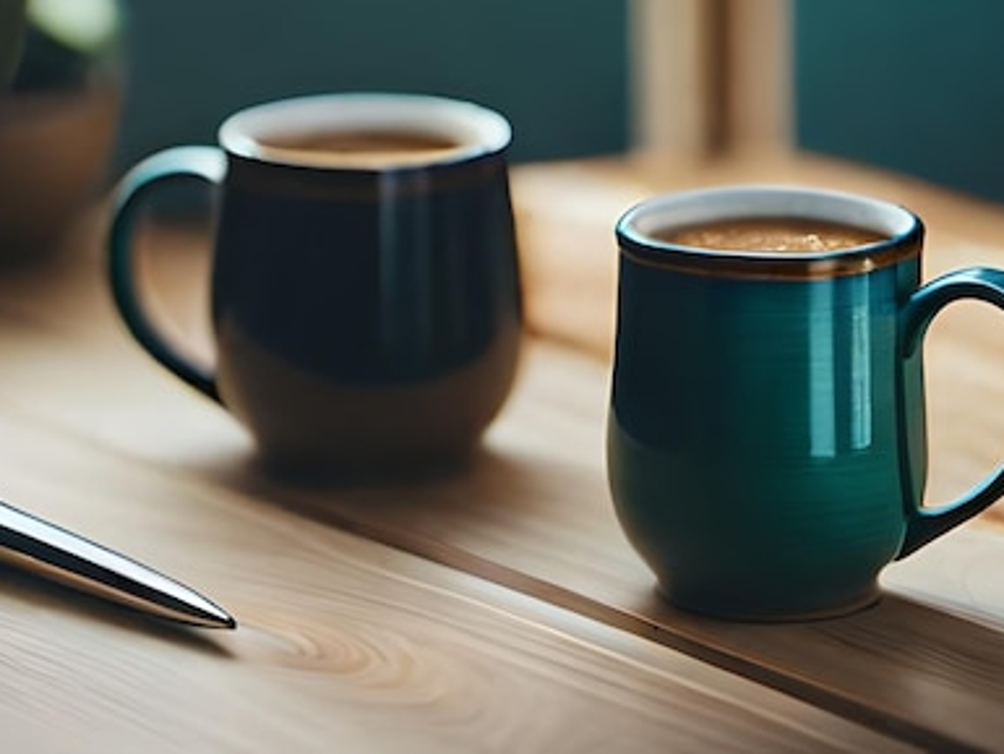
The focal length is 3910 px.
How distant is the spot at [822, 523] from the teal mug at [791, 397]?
1.3in
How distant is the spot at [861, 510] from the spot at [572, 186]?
19.3in
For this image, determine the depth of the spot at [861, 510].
37.1in
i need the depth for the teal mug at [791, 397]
36.9in
